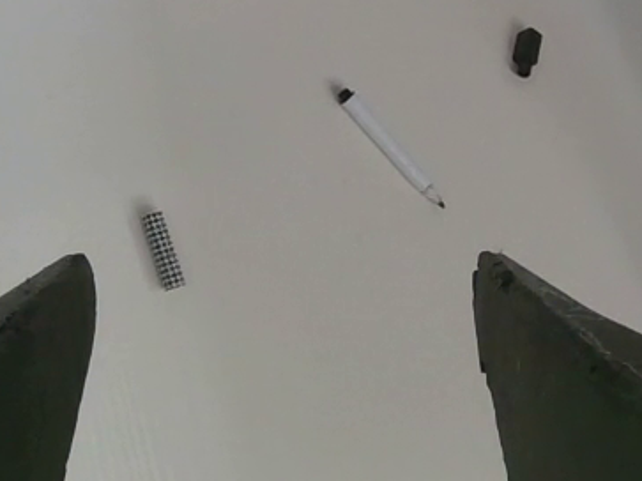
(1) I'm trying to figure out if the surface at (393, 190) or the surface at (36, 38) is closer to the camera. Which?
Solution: the surface at (36, 38)
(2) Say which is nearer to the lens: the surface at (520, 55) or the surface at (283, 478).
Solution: the surface at (283, 478)
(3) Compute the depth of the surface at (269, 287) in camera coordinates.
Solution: about 36.8cm
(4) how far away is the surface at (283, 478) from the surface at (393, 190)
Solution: about 16.0cm
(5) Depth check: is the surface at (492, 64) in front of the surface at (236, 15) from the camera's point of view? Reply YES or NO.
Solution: NO
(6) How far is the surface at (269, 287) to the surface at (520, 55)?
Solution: about 24.2cm
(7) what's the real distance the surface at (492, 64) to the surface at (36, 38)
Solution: about 28.3cm
